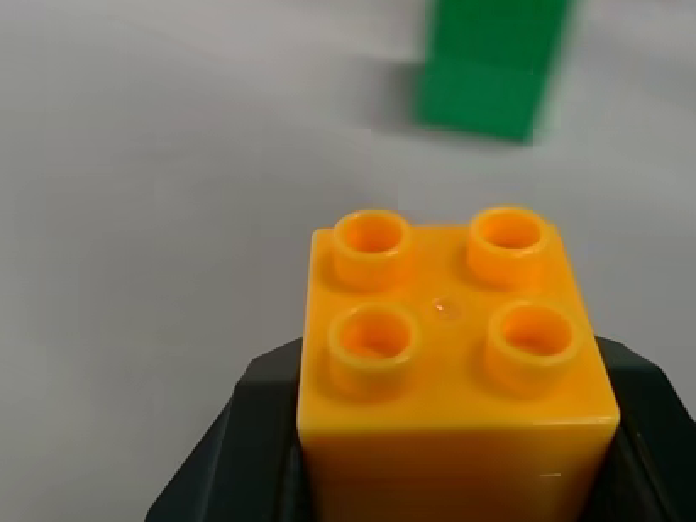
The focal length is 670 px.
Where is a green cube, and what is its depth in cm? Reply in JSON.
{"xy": [498, 31], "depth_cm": 13.9}
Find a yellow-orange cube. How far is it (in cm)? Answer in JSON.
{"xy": [454, 397], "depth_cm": 6.7}
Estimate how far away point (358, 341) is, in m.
0.071
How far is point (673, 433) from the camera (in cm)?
6.8
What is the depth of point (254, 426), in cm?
6.9
